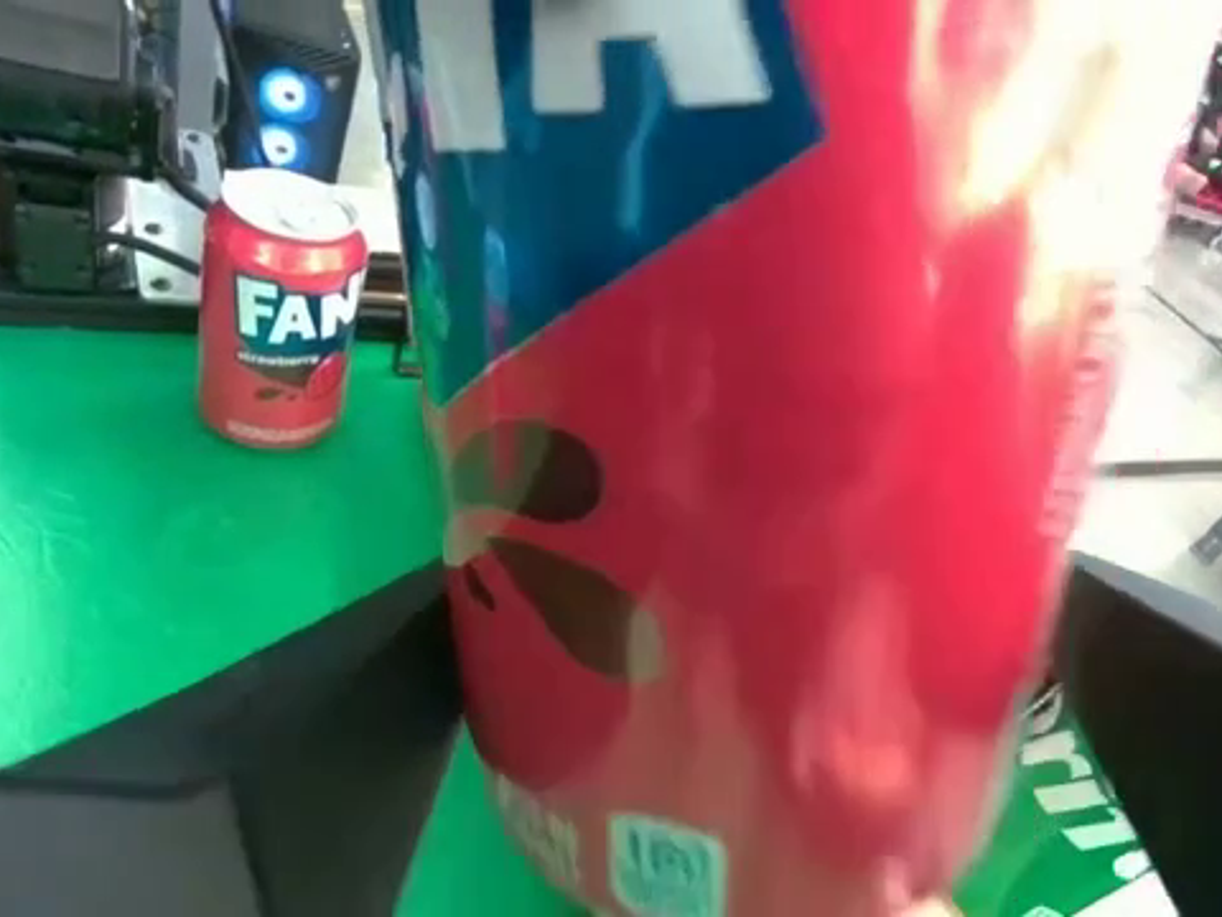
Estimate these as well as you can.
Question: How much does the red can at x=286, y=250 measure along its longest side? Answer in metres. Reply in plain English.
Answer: Roughly 0.127 m.

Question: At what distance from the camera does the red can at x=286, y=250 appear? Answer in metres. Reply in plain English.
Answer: Roughly 0.338 m from the viewpoint.

